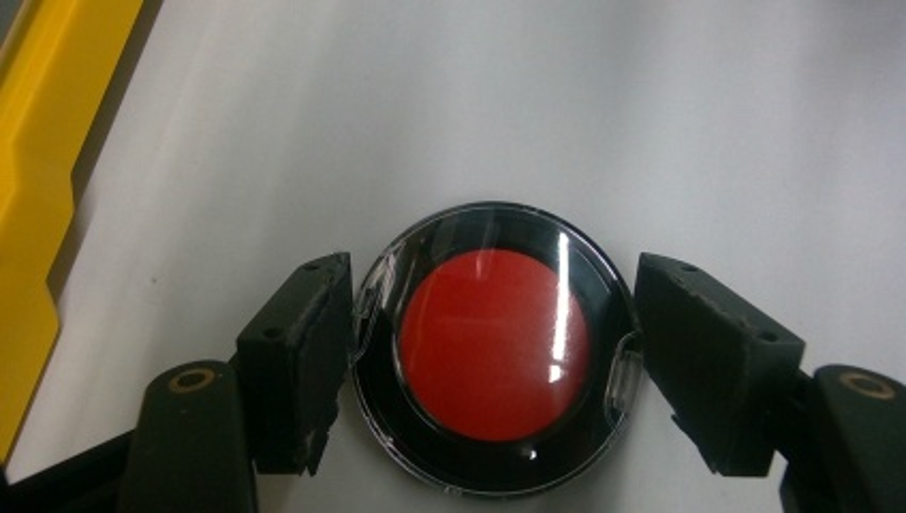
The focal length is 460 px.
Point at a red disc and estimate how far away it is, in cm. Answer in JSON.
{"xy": [492, 334], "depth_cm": 9.6}
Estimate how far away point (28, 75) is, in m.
0.095
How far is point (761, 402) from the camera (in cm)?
6.3
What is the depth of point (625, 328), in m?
0.086
